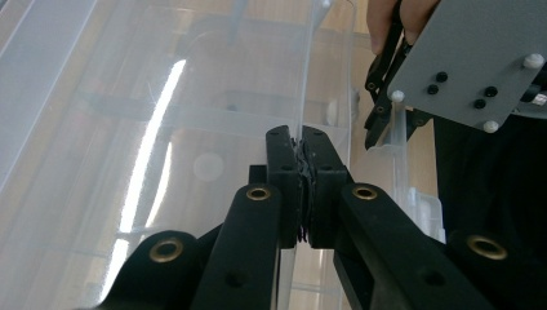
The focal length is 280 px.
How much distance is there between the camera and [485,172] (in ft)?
1.019

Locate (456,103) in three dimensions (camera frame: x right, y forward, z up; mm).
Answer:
(90, 135, 25)

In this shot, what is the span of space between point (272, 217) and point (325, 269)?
224mm

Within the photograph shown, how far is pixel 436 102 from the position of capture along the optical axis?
0.137 meters

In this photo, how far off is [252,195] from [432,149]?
0.986ft

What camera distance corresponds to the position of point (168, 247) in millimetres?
62

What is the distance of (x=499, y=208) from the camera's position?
0.285 m

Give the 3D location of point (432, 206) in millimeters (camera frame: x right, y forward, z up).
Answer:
(129, 224, -42)

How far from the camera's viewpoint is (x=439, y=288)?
48 mm

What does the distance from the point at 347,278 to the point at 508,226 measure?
298 millimetres

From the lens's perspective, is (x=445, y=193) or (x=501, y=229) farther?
(x=445, y=193)

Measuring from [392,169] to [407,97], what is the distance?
78 mm

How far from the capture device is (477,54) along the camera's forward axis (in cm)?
12.2

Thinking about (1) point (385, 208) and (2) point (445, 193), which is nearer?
(1) point (385, 208)

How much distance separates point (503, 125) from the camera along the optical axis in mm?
336

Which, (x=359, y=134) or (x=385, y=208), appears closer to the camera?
(x=385, y=208)

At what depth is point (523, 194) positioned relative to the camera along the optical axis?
0.920 feet

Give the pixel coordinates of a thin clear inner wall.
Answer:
(303,97)
